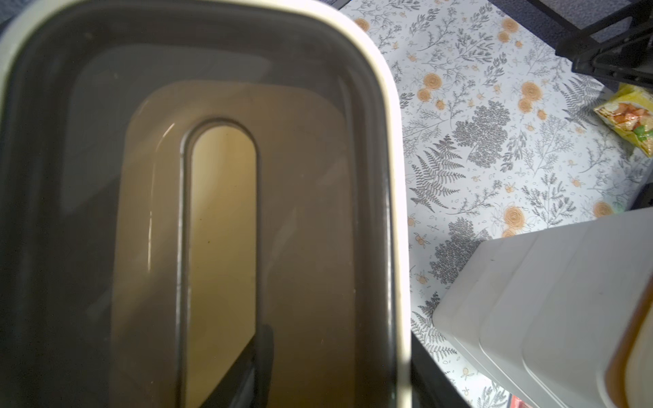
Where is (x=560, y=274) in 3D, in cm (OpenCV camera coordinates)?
(23.1, 6.7, 23.0)

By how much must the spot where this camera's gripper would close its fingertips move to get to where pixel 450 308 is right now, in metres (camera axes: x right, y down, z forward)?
(0.182, 0.099, 0.251)

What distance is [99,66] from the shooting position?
0.228ft

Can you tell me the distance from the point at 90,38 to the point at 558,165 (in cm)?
66.3

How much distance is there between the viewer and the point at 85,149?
0.224 ft

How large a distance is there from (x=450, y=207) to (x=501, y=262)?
13.1 centimetres

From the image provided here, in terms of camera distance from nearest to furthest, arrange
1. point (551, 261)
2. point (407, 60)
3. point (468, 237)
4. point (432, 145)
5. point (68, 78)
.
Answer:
point (68, 78), point (551, 261), point (468, 237), point (432, 145), point (407, 60)

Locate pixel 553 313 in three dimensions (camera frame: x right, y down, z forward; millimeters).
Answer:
(201, 94, 206)

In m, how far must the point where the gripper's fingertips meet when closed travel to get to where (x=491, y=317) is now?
0.264

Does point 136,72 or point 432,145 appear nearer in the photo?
point 136,72

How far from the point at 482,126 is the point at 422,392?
1.766 feet

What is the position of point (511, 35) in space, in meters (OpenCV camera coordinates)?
(0.427, -0.369, 0.541)

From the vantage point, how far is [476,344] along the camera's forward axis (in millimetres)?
272

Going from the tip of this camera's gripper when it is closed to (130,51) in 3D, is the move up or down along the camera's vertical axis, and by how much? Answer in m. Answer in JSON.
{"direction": "up", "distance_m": 0.094}

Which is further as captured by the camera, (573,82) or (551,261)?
(573,82)

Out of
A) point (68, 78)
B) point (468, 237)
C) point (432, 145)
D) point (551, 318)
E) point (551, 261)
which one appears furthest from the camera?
point (432, 145)

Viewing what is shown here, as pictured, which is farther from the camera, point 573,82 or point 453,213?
point 573,82

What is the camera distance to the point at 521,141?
47.1cm

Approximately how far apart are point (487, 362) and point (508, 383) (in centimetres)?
3.2

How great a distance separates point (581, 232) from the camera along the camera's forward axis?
24.6 centimetres

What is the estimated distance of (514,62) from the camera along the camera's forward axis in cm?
52.1

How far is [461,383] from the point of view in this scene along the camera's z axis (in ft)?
1.179

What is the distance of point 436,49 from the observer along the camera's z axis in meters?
0.519

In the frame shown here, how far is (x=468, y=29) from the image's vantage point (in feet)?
1.765

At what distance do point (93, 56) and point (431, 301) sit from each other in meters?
0.445

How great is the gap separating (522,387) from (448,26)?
2.127ft

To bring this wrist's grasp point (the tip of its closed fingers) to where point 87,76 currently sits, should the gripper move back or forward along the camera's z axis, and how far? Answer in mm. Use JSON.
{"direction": "back", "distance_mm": 27}
